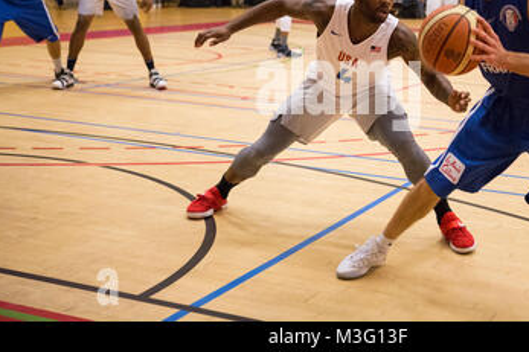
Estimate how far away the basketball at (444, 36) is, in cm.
332.6
